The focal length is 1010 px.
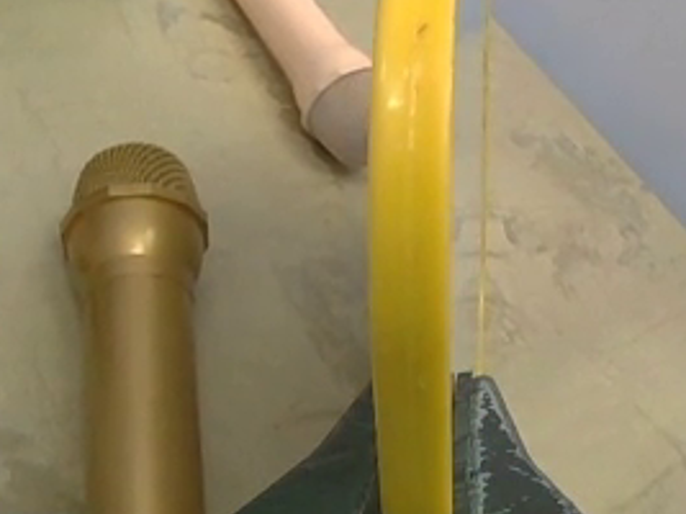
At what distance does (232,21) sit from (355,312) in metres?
0.193

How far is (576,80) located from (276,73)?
1.073 feet

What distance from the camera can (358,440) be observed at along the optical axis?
10.9 centimetres

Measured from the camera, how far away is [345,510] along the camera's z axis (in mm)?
92

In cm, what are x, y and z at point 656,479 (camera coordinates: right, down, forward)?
(15.5, 11.1, 48.2)

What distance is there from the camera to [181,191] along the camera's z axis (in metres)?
0.360

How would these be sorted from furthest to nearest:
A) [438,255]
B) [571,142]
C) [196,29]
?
[571,142] → [196,29] → [438,255]

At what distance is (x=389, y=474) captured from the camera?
87mm

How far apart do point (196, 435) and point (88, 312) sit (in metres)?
0.057

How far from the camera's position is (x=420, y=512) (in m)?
0.088

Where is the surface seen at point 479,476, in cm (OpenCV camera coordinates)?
(1.4, 2.2, 10.1)

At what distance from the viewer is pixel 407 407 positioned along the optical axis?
0.084 meters

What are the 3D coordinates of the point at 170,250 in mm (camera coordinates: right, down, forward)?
(-56, -2, 347)

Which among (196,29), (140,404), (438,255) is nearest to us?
(438,255)

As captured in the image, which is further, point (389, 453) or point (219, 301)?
point (219, 301)

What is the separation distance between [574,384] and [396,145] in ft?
1.455

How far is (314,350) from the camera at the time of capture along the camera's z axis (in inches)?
16.28

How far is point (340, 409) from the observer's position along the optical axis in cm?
39.7

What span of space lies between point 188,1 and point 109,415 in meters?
0.289

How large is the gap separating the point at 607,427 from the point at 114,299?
0.266 m

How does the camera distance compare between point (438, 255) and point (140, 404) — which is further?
point (140, 404)

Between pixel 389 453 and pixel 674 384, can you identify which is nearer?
pixel 389 453

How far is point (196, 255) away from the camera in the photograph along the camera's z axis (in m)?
0.360
